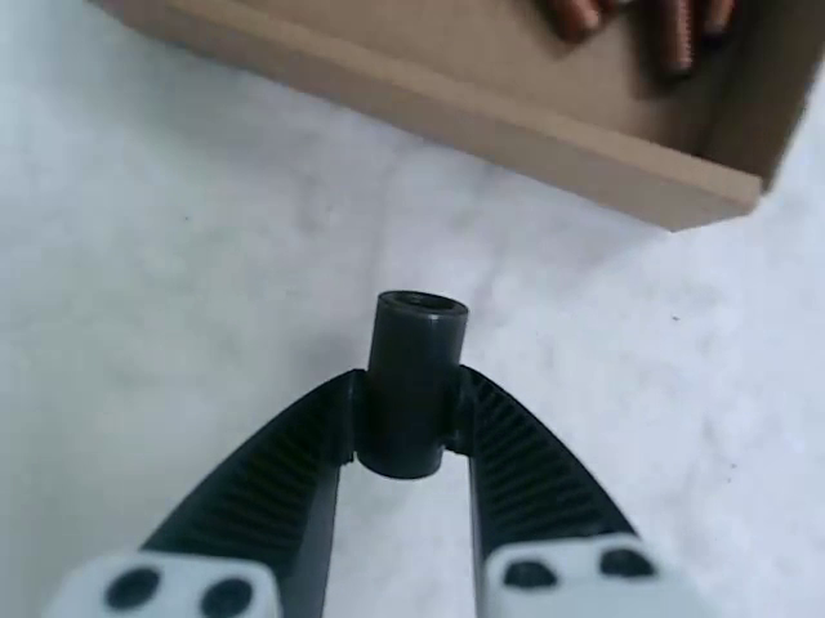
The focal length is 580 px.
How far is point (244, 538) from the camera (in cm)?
8.3
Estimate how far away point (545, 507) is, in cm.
9.0
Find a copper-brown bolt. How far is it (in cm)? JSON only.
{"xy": [576, 18], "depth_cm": 14.4}
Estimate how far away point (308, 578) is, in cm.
8.7
